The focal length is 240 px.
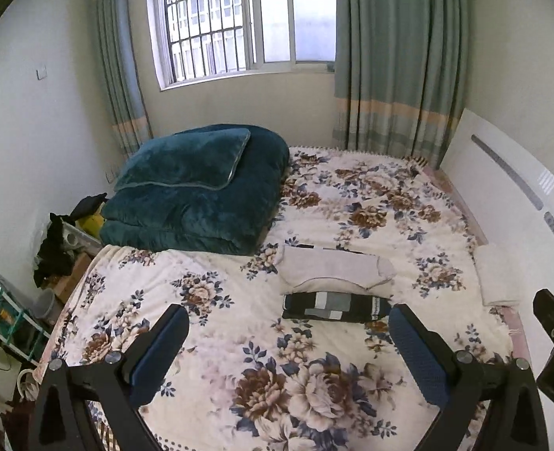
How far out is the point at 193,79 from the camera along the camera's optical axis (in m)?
1.59

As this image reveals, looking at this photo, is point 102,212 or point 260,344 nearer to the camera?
point 260,344

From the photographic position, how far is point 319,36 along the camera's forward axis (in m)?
1.24

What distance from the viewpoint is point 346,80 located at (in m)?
1.21

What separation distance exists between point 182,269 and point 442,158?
167.9 centimetres

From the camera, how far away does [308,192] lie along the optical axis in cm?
107.7

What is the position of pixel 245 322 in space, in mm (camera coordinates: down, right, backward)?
(274, -93, -650)

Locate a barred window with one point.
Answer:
(224,22)

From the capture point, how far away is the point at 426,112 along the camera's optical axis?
3.873ft

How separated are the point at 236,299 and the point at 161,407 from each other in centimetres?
40.3

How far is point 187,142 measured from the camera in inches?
41.21

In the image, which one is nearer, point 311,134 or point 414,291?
point 414,291

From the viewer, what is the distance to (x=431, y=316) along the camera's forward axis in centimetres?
59.6

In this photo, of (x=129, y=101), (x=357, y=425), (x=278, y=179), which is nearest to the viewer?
(x=357, y=425)

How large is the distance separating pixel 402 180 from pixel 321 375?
1012 millimetres

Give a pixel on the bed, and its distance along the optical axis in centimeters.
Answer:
(216,322), 65.1 centimeters

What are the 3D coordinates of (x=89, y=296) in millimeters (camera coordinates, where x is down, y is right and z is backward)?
(273, -759, -726)

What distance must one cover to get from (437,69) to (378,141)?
2.171 ft

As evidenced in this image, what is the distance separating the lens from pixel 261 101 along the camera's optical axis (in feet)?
4.94
